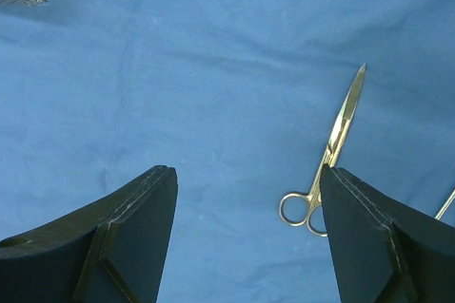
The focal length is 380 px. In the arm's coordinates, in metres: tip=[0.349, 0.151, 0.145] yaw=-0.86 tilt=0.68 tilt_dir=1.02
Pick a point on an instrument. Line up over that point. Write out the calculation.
Instrument: at (312, 199)
Going straight down, the gripper lands at: (287, 106)
Error right in the picture ≈ 0.022 m
Error up in the picture ≈ -0.073 m
Picture right, in the arm's axes = (cos(yaw), sin(yaw)) = (cos(-0.86), sin(-0.86)) = (0.652, -0.758)
Picture up, in the arm's axes = (-sin(yaw), cos(yaw)) = (0.758, 0.652)
Move = error right * picture right + error up * picture up = 0.022 * (0.652, -0.758) + (-0.073) * (0.758, 0.652) = (-0.041, -0.064) m
Goal = tip + move = (0.349, 0.151) + (-0.041, -0.064) = (0.308, 0.087) m
Length of the move = sqrt((-0.041)^2 + (-0.064)^2) = 0.076 m
Lined up before moving (within 0.02 m)? 0.076 >= 0.02, so no
